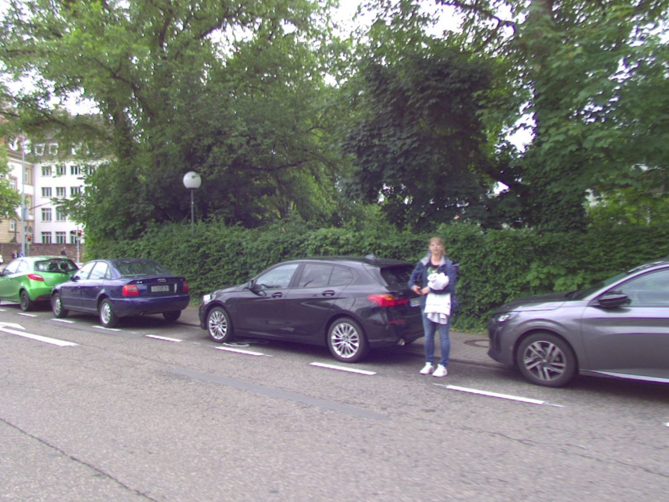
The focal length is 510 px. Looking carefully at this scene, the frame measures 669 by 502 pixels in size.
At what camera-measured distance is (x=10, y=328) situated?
10.2 metres

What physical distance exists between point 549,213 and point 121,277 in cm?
892

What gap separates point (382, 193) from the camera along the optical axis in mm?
13255

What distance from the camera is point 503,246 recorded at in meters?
9.34

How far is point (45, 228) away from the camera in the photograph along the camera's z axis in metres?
74.3

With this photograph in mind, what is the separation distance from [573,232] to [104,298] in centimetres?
972

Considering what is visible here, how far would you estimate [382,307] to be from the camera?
6.85 m

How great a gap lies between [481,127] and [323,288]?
583 cm

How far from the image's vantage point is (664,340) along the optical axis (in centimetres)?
531

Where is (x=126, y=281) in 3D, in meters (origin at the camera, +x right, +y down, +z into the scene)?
(-4.18, 0.60, 10.05)

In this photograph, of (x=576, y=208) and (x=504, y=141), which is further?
(x=504, y=141)

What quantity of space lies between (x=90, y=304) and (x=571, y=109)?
9648 mm

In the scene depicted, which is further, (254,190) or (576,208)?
(254,190)

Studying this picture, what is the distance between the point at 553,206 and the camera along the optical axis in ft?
35.5

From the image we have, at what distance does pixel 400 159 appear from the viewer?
10299 millimetres

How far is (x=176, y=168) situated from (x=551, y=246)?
1421cm

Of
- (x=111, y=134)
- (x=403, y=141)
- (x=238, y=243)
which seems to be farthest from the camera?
(x=111, y=134)

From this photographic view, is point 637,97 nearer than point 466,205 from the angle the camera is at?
Yes

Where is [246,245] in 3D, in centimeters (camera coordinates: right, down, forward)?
(-228, -15, 1314)

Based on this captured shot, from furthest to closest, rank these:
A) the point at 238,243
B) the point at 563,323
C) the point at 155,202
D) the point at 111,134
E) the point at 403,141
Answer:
the point at 111,134
the point at 155,202
the point at 238,243
the point at 403,141
the point at 563,323

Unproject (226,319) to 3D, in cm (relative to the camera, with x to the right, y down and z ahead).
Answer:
(-183, 112, 856)

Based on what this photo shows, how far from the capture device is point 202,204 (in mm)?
17919

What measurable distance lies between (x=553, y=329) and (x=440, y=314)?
123cm
